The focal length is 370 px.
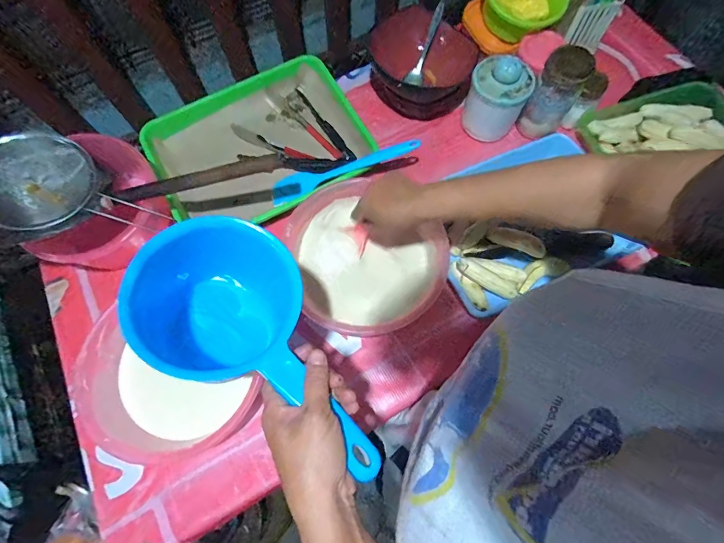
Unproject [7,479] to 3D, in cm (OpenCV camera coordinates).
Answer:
(-49.6, 29.1, 51.5)

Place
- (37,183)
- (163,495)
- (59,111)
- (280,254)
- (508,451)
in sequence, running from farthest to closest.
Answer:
1. (59,111)
2. (37,183)
3. (163,495)
4. (280,254)
5. (508,451)

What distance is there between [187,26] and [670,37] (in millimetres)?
1162

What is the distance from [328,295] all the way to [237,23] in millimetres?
964

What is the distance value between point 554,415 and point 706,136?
0.659 meters

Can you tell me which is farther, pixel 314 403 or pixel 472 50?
pixel 472 50

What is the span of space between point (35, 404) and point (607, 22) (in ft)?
3.963

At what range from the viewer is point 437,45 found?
0.653 meters

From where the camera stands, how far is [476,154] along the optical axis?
2.295 feet

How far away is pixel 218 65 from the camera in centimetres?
111.1

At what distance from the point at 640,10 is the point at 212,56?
3.481ft

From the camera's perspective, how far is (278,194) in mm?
650

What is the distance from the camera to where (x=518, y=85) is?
58.7 cm

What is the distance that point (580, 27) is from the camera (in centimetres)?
67.3

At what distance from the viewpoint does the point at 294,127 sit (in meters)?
0.693

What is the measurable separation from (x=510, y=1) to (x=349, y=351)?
0.676 m

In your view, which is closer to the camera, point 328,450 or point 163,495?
point 328,450

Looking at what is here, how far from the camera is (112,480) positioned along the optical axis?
50.2 cm

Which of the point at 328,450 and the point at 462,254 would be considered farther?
the point at 462,254

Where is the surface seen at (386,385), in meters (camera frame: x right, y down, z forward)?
(0.036, 0.164, 0.529)

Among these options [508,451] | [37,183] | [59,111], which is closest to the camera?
[508,451]

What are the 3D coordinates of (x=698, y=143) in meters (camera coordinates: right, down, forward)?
(0.538, -0.205, 0.590)

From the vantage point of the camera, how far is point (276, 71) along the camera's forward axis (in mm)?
689
